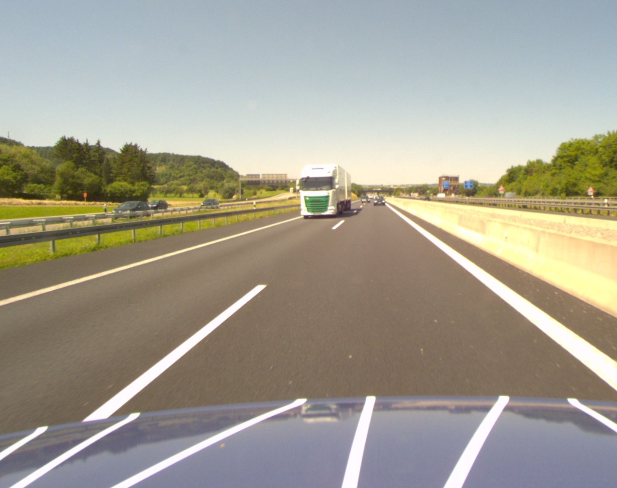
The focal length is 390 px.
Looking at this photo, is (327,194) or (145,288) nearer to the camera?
(145,288)

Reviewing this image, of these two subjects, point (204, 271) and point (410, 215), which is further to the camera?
point (410, 215)

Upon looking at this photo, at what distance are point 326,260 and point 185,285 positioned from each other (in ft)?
11.4

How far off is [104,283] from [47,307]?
1815 millimetres

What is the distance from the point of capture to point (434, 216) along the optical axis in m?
19.3

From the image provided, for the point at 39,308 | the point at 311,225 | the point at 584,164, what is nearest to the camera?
the point at 39,308

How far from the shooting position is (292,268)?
373 inches

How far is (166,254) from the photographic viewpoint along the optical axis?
1341cm

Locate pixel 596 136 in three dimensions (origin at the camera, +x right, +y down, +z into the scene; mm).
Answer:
(58153, -21408, 69095)

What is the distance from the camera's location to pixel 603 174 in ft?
201

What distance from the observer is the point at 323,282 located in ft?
25.4

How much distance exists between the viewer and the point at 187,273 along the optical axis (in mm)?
9814

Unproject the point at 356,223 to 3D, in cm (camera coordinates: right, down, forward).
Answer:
(295, -125, 2288)

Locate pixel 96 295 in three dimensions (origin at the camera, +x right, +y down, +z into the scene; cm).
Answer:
(-373, 87, 804)

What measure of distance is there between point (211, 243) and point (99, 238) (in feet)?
12.0

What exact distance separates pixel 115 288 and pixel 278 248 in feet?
18.7

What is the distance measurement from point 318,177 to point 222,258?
17108 mm

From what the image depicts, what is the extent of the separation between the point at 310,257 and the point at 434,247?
3813 mm

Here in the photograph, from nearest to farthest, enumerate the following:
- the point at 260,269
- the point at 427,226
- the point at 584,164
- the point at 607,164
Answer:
the point at 260,269, the point at 427,226, the point at 607,164, the point at 584,164

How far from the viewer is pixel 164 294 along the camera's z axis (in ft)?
25.5

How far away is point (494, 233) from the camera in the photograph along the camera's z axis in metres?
9.25

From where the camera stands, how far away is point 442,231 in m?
15.8

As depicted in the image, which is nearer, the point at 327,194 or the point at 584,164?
the point at 327,194
